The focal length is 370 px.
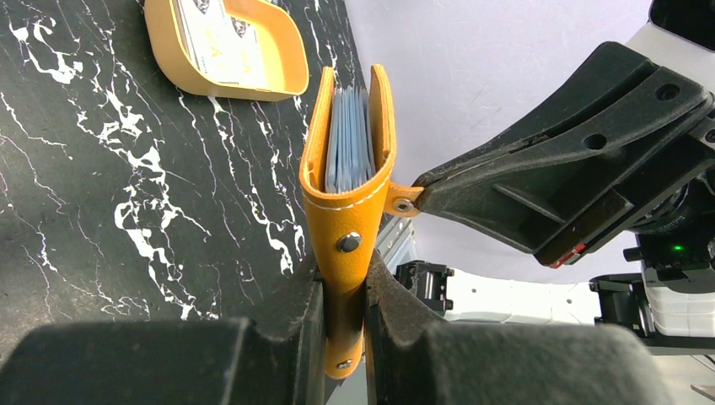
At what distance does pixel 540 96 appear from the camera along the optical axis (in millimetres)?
626

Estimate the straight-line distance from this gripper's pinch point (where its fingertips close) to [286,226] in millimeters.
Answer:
316

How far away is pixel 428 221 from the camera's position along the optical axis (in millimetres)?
814

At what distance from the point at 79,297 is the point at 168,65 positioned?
19.7 centimetres

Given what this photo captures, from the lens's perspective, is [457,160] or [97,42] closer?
[457,160]

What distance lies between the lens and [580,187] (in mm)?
178

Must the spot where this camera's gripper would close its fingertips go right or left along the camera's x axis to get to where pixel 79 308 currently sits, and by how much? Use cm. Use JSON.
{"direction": "left", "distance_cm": 18.6}

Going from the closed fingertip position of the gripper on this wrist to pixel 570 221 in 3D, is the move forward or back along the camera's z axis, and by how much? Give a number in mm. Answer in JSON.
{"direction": "forward", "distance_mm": 33}

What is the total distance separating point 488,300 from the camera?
0.484 meters

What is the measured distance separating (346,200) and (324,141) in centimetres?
2.8

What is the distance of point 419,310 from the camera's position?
0.073 m

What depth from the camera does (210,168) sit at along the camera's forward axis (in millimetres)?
362

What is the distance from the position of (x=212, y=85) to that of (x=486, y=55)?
0.503 meters

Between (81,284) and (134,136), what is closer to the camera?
(81,284)

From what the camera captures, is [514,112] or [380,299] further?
[514,112]

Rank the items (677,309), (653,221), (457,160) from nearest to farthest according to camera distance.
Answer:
(457,160) → (653,221) → (677,309)

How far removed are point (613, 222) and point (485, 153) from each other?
0.076 meters

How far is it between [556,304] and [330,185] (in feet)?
1.590

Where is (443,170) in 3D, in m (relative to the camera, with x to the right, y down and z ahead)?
(0.041, -0.016, 0.164)

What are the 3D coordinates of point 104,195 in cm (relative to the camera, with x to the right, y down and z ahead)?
(-18.6, -0.8, 27.3)

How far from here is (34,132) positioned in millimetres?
239

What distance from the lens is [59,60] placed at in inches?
10.06

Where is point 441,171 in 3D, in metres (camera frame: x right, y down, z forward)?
(0.041, -0.015, 0.164)

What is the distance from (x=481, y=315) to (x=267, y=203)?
1.033 feet

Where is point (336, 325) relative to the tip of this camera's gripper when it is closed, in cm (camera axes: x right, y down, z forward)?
(-0.2, 1.8, -4.0)

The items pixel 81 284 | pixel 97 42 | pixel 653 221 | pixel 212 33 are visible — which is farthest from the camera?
pixel 212 33

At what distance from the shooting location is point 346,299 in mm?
105
